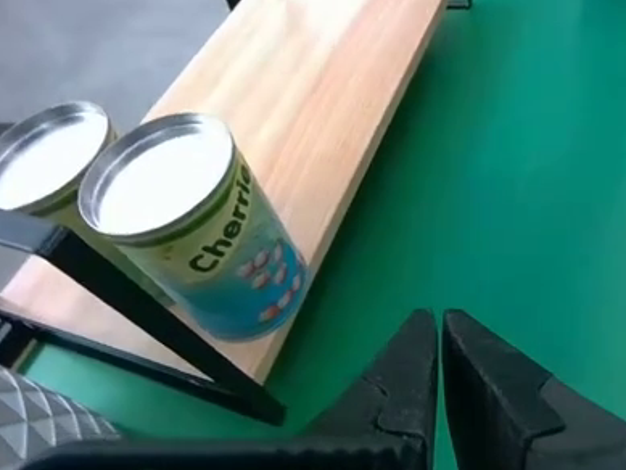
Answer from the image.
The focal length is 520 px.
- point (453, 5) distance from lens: 47.1 cm
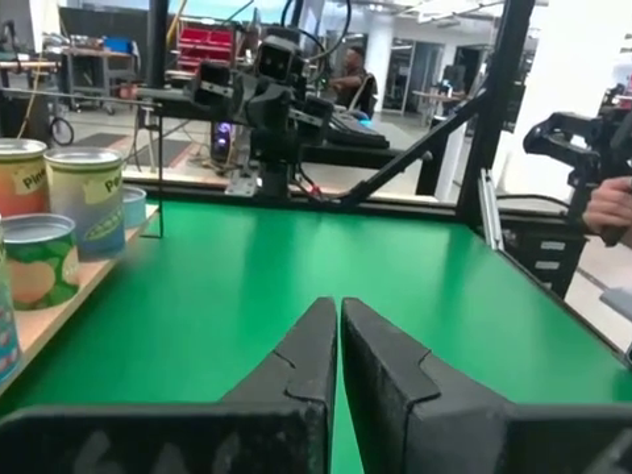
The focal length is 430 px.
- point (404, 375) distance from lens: 6.6 cm
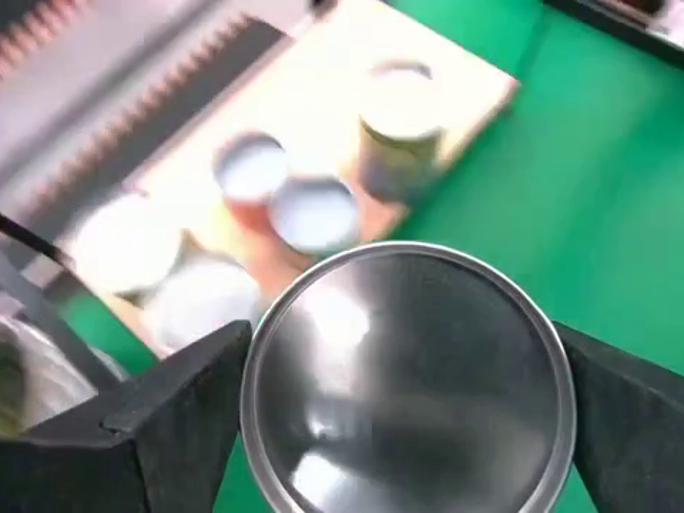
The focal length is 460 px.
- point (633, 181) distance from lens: 43.8 cm
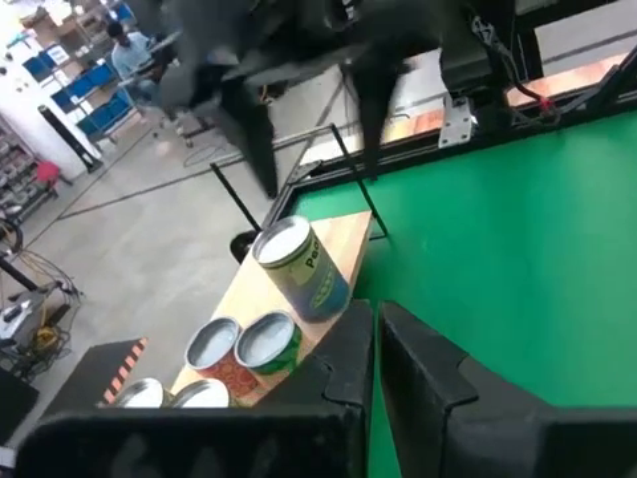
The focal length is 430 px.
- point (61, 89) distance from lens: 533.1 cm
